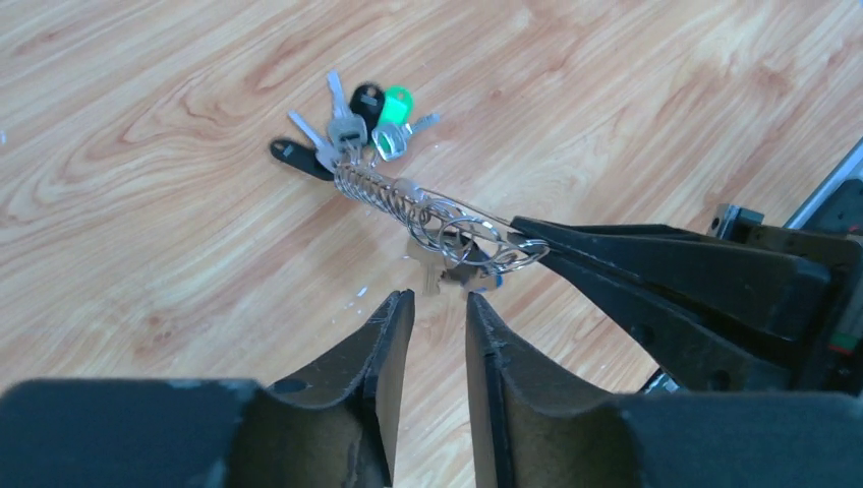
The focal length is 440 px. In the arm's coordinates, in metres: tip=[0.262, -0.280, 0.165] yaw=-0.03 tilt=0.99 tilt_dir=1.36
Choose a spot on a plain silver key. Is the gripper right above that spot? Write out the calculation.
Plain silver key: at (328, 155)
Where the gripper would land: (374, 288)
Error right in the image ≈ -0.035 m
Error up in the image ≈ 0.088 m
Image right, in the arm's axes = (cos(yaw), sin(yaw)) = (cos(-0.03), sin(-0.03)) = (1.000, -0.030)
Image up, in the arm's axes = (-sin(yaw), cos(yaw)) = (0.030, 1.000)
Move = error right * image right + error up * image up = -0.035 * (1.000, -0.030) + 0.088 * (0.030, 1.000) = (-0.032, 0.089) m
Goal = tip + move = (0.262, -0.280) + (-0.032, 0.089) = (0.230, -0.191) m
Length of the move = sqrt((-0.032)^2 + 0.089^2) = 0.095 m
Lined up (within 0.02 m)? 0.095 >= 0.02, so no
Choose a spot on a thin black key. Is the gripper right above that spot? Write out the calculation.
Thin black key: at (289, 151)
Where the gripper would land: (374, 288)
Error right in the image ≈ -0.059 m
Error up in the image ≈ 0.088 m
Image right, in the arm's axes = (cos(yaw), sin(yaw)) = (cos(-0.03), sin(-0.03)) = (1.000, -0.030)
Image up, in the arm's axes = (-sin(yaw), cos(yaw)) = (0.030, 1.000)
Move = error right * image right + error up * image up = -0.059 * (1.000, -0.030) + 0.088 * (0.030, 1.000) = (-0.056, 0.090) m
Goal = tip + move = (0.262, -0.280) + (-0.056, 0.090) = (0.206, -0.190) m
Length of the move = sqrt((-0.056)^2 + 0.090^2) = 0.106 m
Lined up (within 0.02 m)? 0.106 >= 0.02, so no
